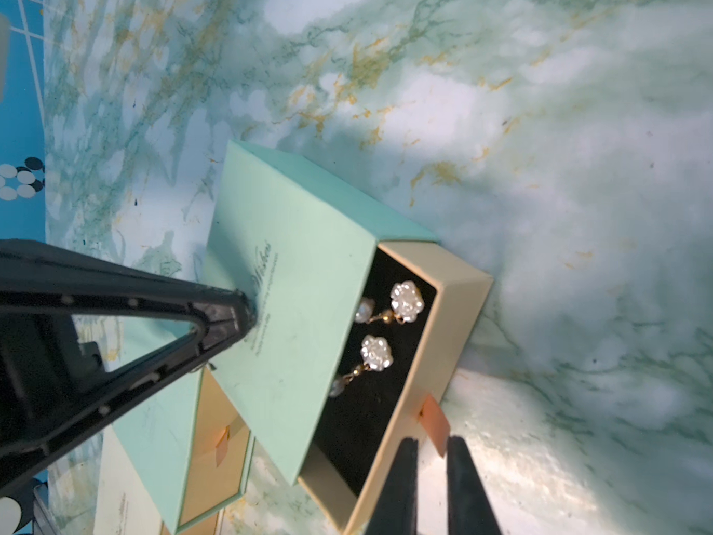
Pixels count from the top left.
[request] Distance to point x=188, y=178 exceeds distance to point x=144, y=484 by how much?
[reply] 3.8 centimetres
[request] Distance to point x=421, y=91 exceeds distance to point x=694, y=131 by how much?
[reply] 5.6 centimetres
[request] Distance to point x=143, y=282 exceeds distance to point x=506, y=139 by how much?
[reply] 2.7 centimetres
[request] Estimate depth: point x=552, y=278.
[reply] 9.7 centimetres
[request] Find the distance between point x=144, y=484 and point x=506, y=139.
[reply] 24.9 centimetres
